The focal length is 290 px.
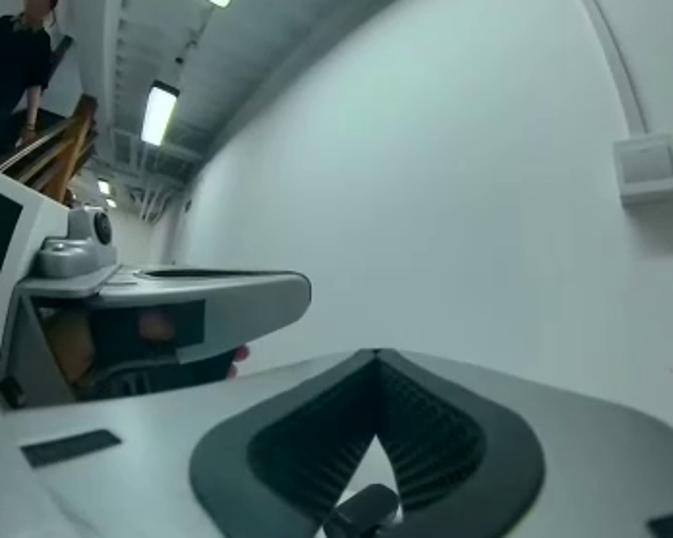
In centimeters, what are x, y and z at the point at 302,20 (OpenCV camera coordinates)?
(-23.5, -137.4, 127.2)

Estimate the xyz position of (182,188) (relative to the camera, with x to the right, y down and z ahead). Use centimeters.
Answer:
(-208.6, -99.2, 364.1)

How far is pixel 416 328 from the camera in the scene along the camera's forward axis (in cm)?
56.1

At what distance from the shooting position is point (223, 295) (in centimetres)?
13.0

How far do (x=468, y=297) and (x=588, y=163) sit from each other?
0.293 metres

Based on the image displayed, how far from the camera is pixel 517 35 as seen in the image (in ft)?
1.331

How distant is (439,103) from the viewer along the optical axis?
561 millimetres

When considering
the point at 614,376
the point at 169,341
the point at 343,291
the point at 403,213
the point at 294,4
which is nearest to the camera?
the point at 169,341

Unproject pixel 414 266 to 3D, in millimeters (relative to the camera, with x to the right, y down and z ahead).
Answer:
(157, -3, 579)

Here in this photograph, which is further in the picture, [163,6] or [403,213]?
[163,6]

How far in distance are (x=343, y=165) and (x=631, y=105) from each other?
71.6 cm

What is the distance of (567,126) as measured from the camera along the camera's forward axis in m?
0.345

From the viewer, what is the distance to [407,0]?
69.8 centimetres

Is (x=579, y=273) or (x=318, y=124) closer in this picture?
(x=579, y=273)

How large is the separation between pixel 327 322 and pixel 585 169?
0.666m

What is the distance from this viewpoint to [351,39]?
3.076 feet

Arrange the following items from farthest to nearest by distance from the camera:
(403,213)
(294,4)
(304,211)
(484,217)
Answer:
(294,4) → (304,211) → (403,213) → (484,217)

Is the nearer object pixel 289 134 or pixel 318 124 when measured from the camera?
pixel 318 124

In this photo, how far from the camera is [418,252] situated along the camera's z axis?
1.886 ft

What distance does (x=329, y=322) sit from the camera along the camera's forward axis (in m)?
0.781

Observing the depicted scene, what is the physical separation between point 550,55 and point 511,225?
1.121 ft

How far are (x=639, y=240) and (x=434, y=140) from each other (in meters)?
0.438

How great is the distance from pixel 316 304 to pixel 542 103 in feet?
2.384
